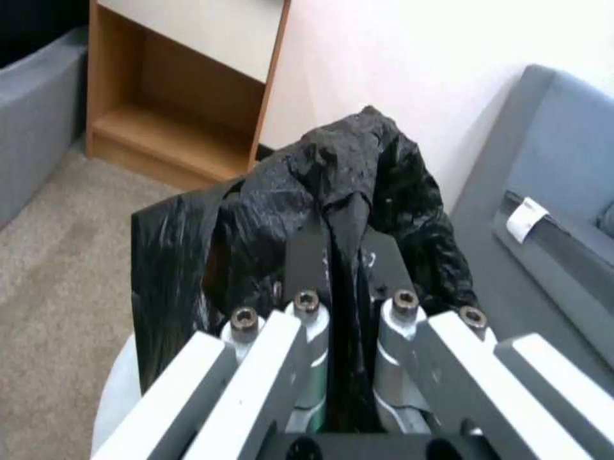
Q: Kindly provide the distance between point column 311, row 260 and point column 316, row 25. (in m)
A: 1.047 meters
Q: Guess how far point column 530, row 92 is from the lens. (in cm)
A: 106.0 centimeters
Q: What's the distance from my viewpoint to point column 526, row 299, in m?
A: 0.871 meters
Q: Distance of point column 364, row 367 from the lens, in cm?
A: 9.8 centimeters
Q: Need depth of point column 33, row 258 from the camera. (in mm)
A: 537 millimeters
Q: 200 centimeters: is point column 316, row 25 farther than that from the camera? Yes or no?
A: no
